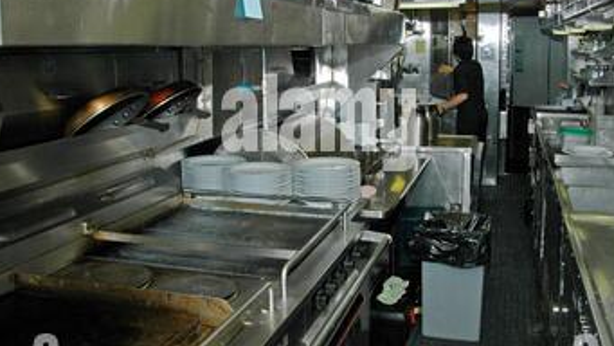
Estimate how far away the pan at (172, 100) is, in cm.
220.5
